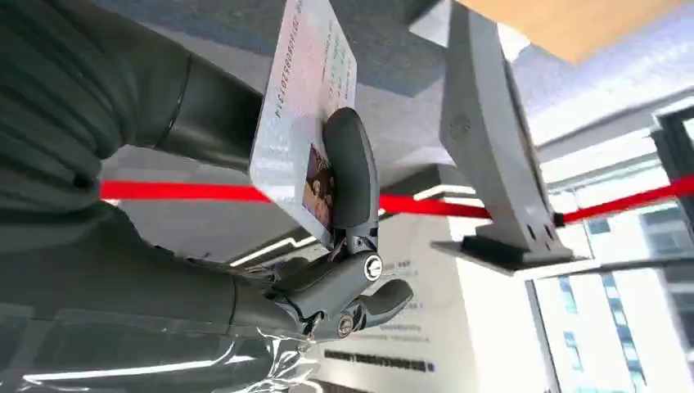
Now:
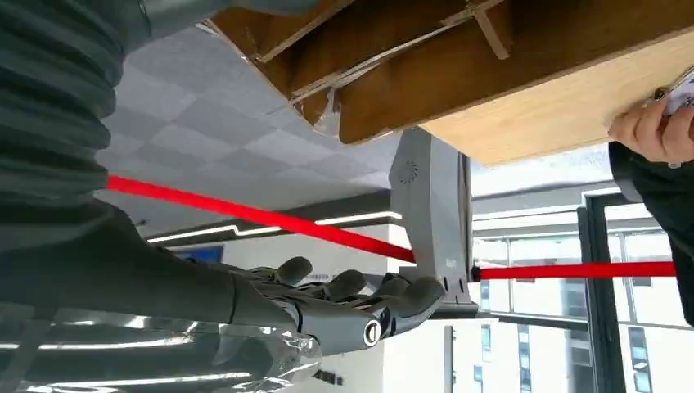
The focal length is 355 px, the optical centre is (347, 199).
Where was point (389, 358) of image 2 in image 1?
[475, 330]
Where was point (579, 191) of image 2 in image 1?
[650, 113]
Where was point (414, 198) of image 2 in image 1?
[473, 151]
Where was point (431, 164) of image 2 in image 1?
[483, 110]
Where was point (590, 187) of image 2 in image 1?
[662, 105]
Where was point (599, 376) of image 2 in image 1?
out of view
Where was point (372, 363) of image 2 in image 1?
[459, 342]
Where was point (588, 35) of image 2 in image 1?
out of view
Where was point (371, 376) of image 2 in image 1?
[461, 355]
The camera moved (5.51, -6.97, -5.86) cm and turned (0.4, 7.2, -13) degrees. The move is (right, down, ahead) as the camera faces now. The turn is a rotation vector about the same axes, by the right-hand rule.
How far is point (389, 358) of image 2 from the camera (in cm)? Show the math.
Same point in image 1: (475, 330)
Lens distortion: small
With the camera's turn undone = (475, 330) rotated by (-0.4, -7.2, 13) degrees = (396, 349)
Parallax in y = 349 - 358 = -9 px, too small to triangulate
Depth by eye: about 316.1 cm
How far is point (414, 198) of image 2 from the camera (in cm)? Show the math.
Same point in image 1: (473, 151)
Lens distortion: small
With the camera's turn undone = (473, 151) rotated by (-0.4, -7.2, 13) degrees = (432, 179)
Parallax in y = 179 - 198 = -19 px
Pixels from centre = 179 - 199 = -20 px
Depth = (focal length * move down - pixels from centre * move ahead) / parallax = (355 * (-6.97) - (-20) * (-5.86)) / (-19) = (-2474.35 - 117.2) / (-19) = -2591.55 / (-19) = 136.4 cm
